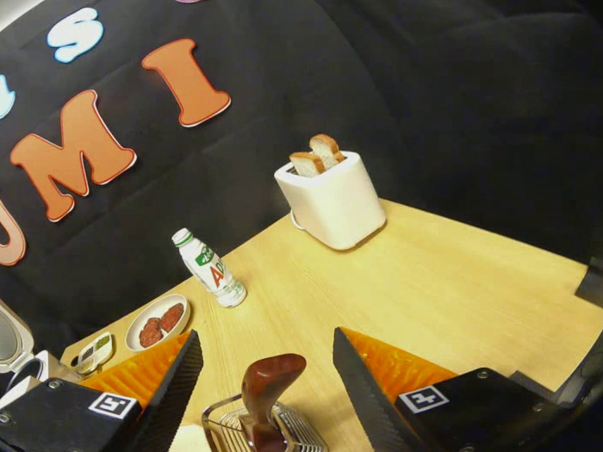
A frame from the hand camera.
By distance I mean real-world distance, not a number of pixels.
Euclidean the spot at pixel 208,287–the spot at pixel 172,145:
43.6 cm
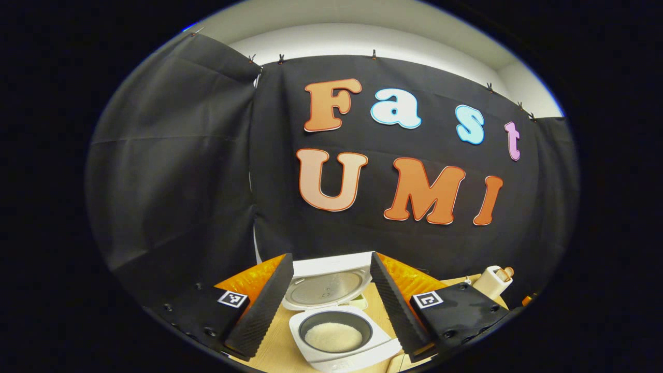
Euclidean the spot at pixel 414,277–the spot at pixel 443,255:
74.5 cm
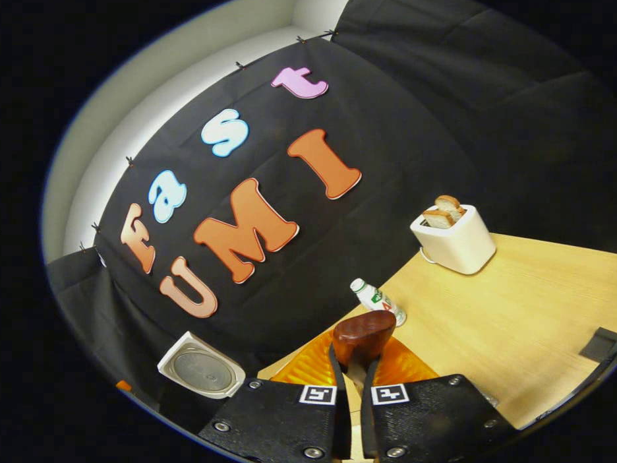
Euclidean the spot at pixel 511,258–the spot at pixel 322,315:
70.6 cm
